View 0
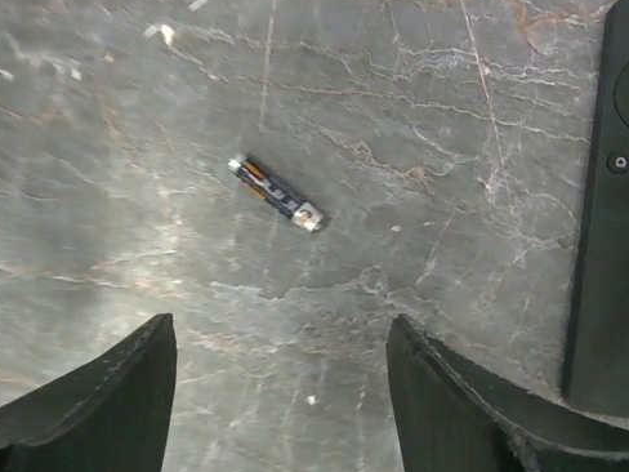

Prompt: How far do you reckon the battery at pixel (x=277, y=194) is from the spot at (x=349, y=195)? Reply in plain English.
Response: Roughly 2.9 cm.

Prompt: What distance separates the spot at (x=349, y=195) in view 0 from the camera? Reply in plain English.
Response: It's roughly 22.2 cm from the lens.

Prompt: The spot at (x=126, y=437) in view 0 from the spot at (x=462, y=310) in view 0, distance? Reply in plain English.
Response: Roughly 15.1 cm.

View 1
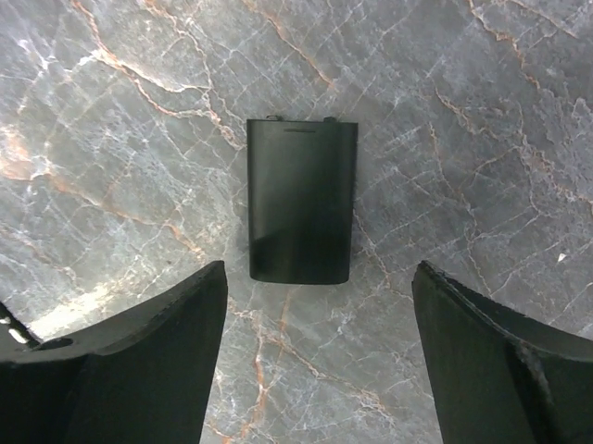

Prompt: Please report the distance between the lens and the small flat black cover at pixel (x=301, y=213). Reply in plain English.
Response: Looks like 14.7 cm.

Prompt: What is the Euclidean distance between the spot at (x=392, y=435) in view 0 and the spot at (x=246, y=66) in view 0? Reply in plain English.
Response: I'd say 15.8 cm.

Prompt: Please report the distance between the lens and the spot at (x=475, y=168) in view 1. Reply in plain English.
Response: That's 14.4 cm.

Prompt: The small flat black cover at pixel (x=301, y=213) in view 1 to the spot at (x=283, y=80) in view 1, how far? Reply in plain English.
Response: approx 4.7 cm

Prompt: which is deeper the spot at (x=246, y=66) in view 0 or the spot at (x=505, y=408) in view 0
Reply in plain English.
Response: The spot at (x=246, y=66) in view 0 is further.

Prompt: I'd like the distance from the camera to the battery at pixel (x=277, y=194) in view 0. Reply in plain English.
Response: About 21.7 cm.

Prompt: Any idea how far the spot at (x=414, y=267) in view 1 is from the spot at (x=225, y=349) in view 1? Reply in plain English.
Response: The distance is about 9.3 cm.

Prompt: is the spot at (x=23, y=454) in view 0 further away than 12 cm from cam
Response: no

